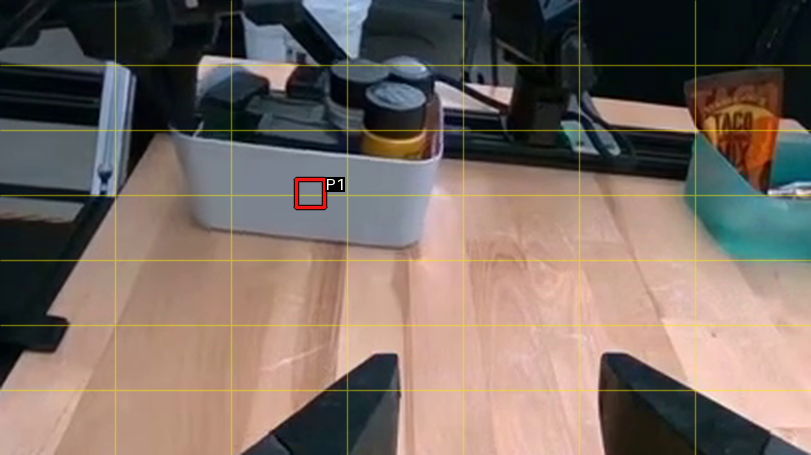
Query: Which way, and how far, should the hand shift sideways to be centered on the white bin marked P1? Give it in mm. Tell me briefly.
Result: 100 mm to the left.
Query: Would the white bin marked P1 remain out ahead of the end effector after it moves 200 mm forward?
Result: yes
